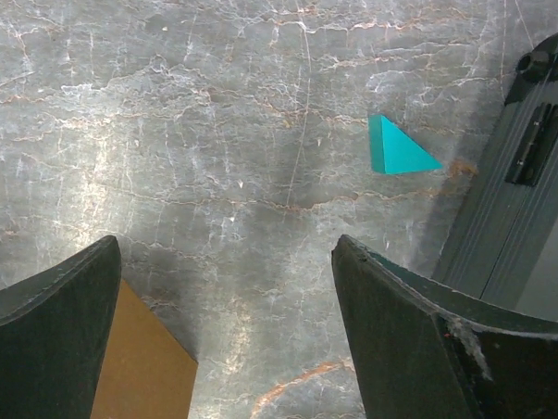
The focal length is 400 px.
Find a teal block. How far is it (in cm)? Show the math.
Position in the image: (401, 157)
Edges: (380, 172), (409, 138)
Size in the image = sqrt((409 - 380)**2 + (172 - 138)**2) = 45 px
True size ~ 2.6 cm
Depth = focal length * true size / size in the image = 400 * 2.6 / 45 = 23.1 cm
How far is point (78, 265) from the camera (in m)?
0.111
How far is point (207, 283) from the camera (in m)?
0.275
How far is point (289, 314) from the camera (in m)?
0.276
